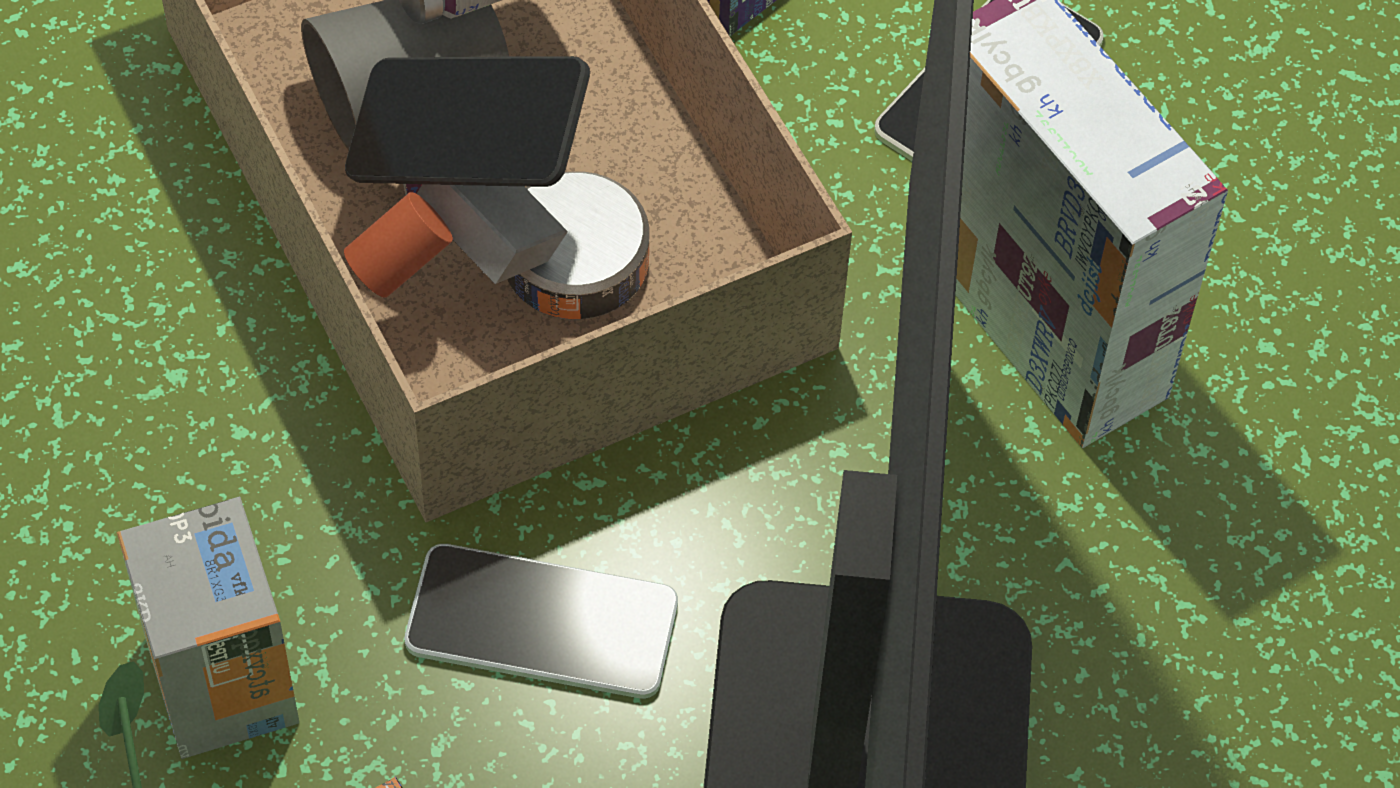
the can at pixel [588, 249] depth from viewpoint ... 1.86 m
the block at pixel [497, 226] / the cylinder at pixel [398, 245] distance ... 0.06 m
est. distance point [496, 102] to the box at pixel [210, 626] ... 0.35 m
viewer distance to the block at pixel [497, 226] ... 1.81 m
point [496, 102] depth estimate ... 1.80 m
camera distance difference point [433, 32] vs the box at pixel [210, 626] ... 0.25 m
depth at the cylinder at pixel [398, 245] ... 1.80 m
